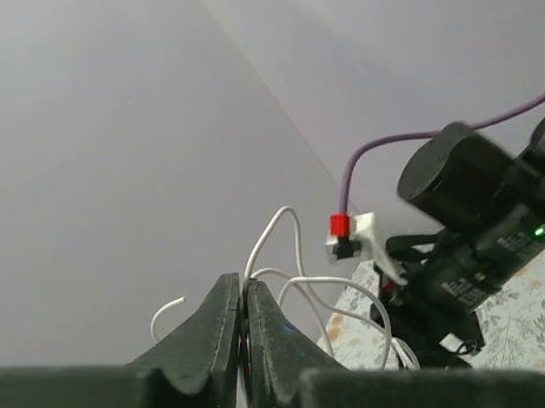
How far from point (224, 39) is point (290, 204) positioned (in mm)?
361

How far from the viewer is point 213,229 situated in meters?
0.84

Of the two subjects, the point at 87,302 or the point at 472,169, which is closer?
the point at 472,169

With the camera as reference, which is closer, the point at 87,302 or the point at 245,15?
the point at 87,302

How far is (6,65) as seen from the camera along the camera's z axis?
0.66 meters

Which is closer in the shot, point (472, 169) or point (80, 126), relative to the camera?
point (472, 169)

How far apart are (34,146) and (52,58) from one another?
14.9cm

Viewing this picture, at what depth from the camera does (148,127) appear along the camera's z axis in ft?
2.61

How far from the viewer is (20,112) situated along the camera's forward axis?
660 mm

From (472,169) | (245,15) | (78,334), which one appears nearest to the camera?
(472,169)

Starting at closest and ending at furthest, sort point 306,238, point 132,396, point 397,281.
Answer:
point 132,396 < point 397,281 < point 306,238

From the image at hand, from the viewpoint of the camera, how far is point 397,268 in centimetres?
40.0

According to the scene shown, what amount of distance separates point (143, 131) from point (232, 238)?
0.25 m

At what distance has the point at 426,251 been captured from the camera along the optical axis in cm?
40.7

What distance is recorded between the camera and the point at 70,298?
0.65 meters

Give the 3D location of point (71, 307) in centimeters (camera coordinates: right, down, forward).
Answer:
(-29.2, 15.0, 64.6)

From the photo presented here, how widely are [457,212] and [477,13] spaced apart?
0.48 metres

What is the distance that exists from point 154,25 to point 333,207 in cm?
53.6

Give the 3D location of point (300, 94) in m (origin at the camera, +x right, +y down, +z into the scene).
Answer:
(0.057, -0.225, 0.975)

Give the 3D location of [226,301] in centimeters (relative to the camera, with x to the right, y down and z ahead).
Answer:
(-1.2, 2.5, 11.4)

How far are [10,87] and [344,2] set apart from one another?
21.27 inches

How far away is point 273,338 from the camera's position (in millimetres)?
91

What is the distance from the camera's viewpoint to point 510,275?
36.3 cm
